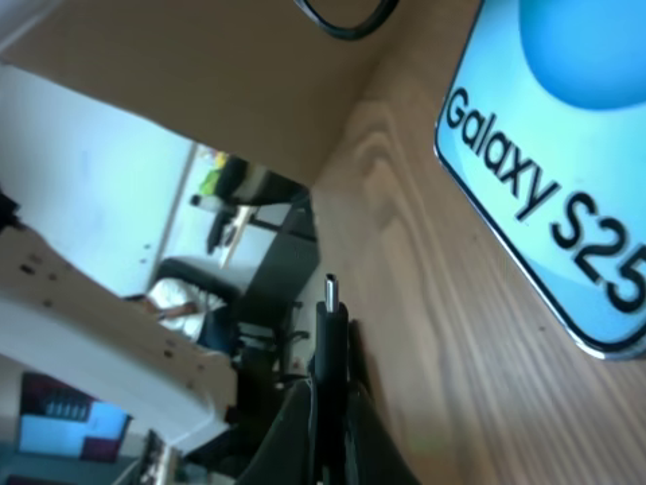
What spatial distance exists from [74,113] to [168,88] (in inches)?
78.73

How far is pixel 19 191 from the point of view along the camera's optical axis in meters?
2.486

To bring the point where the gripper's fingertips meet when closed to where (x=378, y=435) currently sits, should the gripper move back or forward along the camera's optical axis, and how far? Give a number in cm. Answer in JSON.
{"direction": "back", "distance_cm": 2.7}

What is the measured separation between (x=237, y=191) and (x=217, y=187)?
81 millimetres

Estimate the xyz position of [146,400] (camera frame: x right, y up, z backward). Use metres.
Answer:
(-0.124, -0.111, -0.309)

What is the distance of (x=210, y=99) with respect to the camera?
744 mm

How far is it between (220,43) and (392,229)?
424mm

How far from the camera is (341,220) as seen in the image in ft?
2.236

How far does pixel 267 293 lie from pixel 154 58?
2.322 metres

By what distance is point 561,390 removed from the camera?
25.7 centimetres

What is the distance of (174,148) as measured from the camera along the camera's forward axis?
2503mm

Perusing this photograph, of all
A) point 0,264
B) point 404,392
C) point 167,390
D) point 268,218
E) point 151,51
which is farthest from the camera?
point 268,218

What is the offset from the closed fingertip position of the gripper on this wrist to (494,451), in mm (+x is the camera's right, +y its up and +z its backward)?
(114, -106, -195)

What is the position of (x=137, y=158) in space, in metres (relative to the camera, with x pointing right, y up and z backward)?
(-1.052, 0.479, -2.498)

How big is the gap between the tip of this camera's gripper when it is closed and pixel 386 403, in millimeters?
359

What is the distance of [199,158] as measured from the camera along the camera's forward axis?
100.16 inches

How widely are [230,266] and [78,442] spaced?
130.8cm

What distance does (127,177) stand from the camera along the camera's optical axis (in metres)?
2.535

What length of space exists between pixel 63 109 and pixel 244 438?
2.539m

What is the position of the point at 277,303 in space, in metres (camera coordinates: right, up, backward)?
(-0.304, -0.416, -2.979)

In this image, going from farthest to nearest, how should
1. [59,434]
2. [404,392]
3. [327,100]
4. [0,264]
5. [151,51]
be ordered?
[59,434] > [327,100] > [151,51] > [404,392] > [0,264]

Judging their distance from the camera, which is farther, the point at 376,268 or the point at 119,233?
the point at 119,233

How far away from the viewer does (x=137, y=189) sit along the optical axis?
2574mm

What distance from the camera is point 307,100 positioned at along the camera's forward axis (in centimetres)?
77.0

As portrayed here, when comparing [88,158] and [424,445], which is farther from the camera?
[88,158]

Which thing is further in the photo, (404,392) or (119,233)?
(119,233)

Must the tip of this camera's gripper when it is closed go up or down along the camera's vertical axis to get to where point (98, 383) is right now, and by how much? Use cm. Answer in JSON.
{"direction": "down", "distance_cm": 6.0}
